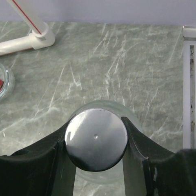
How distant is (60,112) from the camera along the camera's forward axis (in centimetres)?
35.2

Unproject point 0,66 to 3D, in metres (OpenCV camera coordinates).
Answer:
(-0.187, -0.060, 0.349)

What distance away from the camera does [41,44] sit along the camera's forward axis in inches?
14.46

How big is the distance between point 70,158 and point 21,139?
29.1 centimetres

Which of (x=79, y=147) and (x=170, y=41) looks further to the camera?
(x=170, y=41)

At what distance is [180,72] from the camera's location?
33.5 cm

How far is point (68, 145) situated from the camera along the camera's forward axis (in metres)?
0.098

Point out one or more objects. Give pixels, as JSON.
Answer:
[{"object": "clear bottle", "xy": [99, 105]}]

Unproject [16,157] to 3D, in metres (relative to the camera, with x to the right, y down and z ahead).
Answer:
(-0.029, 0.021, 0.065)

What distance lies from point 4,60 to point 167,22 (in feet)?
1.179

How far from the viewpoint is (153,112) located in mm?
326

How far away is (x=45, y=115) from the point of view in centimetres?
35.5

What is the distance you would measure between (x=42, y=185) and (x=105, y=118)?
1.87 inches

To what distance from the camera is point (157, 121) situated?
0.322m

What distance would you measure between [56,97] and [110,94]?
0.110 m

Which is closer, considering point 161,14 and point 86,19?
point 161,14

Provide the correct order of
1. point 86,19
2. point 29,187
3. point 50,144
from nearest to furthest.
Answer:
1. point 29,187
2. point 50,144
3. point 86,19

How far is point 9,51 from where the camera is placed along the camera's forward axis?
1.246ft
